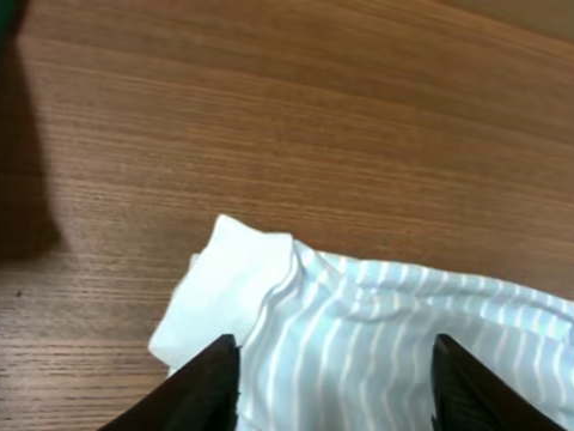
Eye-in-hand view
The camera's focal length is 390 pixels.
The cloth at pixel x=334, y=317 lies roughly 8.1 cm from the fingertips.
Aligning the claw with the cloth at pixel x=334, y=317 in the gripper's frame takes 0.2 cm to the left and 4.6 cm down.
